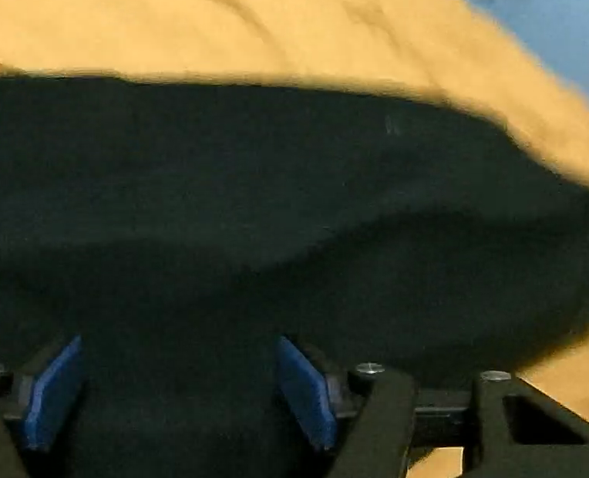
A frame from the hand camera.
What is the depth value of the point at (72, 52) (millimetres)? 289 millimetres
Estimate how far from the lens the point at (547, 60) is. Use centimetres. 156.8 centimetres
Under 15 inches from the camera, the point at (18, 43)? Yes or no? yes
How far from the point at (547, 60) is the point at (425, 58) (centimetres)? 133.0 centimetres
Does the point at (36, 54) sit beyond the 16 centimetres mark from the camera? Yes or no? yes
